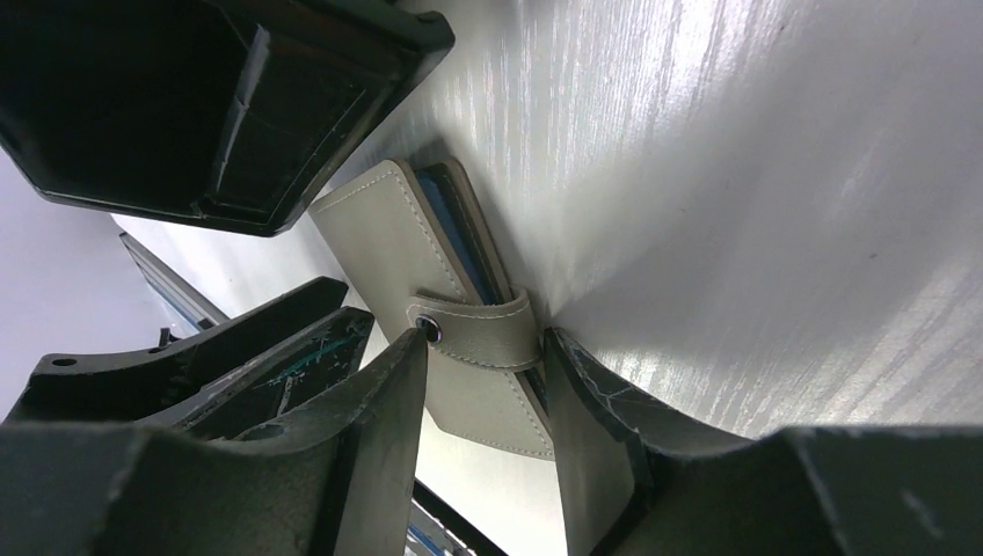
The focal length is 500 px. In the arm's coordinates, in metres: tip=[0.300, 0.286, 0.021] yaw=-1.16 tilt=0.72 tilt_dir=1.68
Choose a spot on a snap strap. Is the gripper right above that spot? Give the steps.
Snap strap: pixel (486, 335)
Going straight down, the gripper lands at: (484, 335)
Error right in the image: about 0.000 m
Error up in the image: about 0.000 m
Image right, in the arm's axes = (cos(yaw), sin(yaw)) = (cos(-1.16), sin(-1.16)) = (0.399, -0.917)
Image up, in the arm's axes = (-sin(yaw), cos(yaw)) = (0.917, 0.399)
Move = error right * image right + error up * image up = 0.000 * (0.399, -0.917) + 0.000 * (0.917, 0.399) = (0.000, 0.000) m
Target = tip + move = (0.300, 0.286) + (0.000, 0.000) = (0.300, 0.286) m
Distance to move = sqrt(0.000^2 + 0.000^2) = 0.000 m
Lined up (within 0.02 m)? 0.000 < 0.02, so yes
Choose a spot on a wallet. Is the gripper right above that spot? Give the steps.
Wallet: pixel (400, 220)
Going straight down, the gripper lands at: (484, 335)
Error right in the image: about -0.032 m
Error up in the image: about 0.027 m
Image right, in the arm's axes = (cos(yaw), sin(yaw)) = (cos(-1.16), sin(-1.16)) = (0.399, -0.917)
Image up, in the arm's axes = (-sin(yaw), cos(yaw)) = (0.917, 0.399)
Move = error right * image right + error up * image up = -0.032 * (0.399, -0.917) + 0.027 * (0.917, 0.399) = (0.012, 0.040) m
Target = tip + move = (0.300, 0.286) + (0.012, 0.040) = (0.312, 0.326) m
Distance to move = sqrt(0.012^2 + 0.040^2) = 0.042 m
Lined up (within 0.02 m)? 0.042 >= 0.02, so no
